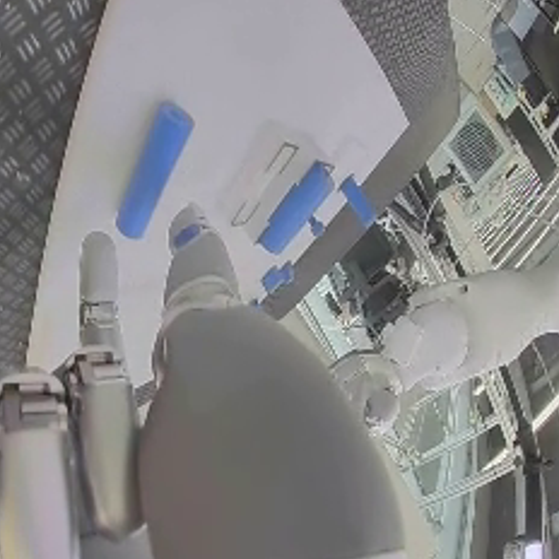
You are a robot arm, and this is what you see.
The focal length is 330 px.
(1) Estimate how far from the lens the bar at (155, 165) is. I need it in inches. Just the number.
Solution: 5
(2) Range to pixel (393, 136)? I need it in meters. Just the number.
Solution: 0.38
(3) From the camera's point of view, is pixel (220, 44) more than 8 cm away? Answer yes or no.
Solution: yes
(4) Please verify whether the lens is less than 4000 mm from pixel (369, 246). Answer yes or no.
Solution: yes
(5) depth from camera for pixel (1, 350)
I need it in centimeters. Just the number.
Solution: 14
